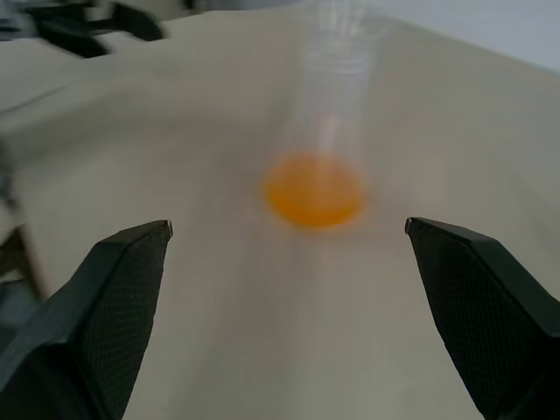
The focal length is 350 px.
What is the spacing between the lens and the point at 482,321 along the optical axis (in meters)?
0.067

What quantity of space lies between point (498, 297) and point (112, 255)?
2.95 inches

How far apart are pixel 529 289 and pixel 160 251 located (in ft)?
0.276

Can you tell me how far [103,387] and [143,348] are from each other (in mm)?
20

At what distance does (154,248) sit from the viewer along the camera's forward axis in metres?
0.088

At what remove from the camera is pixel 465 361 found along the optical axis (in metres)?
0.073

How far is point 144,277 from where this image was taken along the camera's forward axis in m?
0.080

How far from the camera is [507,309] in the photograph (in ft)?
0.201

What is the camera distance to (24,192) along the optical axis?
13.48 inches

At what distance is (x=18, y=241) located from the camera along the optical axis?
0.300 meters

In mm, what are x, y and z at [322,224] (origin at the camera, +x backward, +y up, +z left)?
(-294, -13, -40)

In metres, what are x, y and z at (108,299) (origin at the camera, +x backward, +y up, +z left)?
(-0.062, -0.016, 0.030)

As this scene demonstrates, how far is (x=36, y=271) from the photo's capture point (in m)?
0.279

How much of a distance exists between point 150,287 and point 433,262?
7.1cm

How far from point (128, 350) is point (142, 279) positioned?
0.050 ft

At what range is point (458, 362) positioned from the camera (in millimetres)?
76

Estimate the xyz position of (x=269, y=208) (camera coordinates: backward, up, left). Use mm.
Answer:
(-314, 1, 5)
